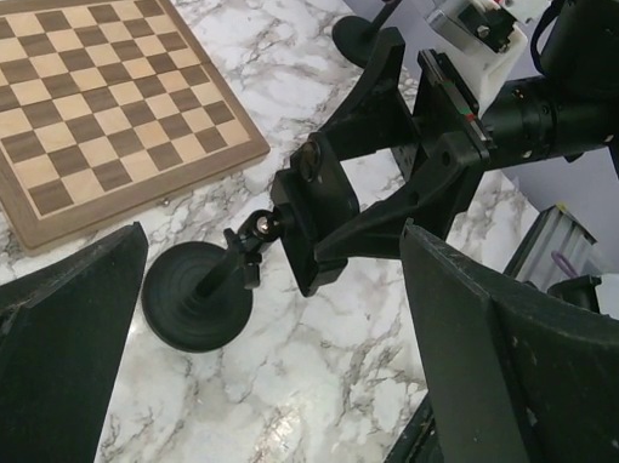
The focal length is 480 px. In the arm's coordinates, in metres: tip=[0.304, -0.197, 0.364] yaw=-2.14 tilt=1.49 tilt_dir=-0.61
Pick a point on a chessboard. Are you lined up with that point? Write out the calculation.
Chessboard: at (96, 112)
Going straight down, the gripper lands at: (118, 406)
Gap right in the picture ~ -0.083 m
Gap up in the picture ~ 0.278 m
Picture right, in the arm's axes = (cos(yaw), sin(yaw)) = (cos(-2.14), sin(-2.14)) = (-0.539, -0.842)
Picture up, in the arm's axes = (-sin(yaw), cos(yaw)) = (0.842, -0.539)
Move = gap right * picture right + gap up * picture up = -0.083 * (-0.539, -0.842) + 0.278 * (0.842, -0.539) = (0.279, -0.080) m
Goal = tip + move = (0.304, -0.197) + (0.279, -0.080) = (0.583, -0.277) m
Distance to move = sqrt(0.279**2 + (-0.080)**2) = 0.290 m
Lined up (within 0.02 m)? 0.290 >= 0.02, so no
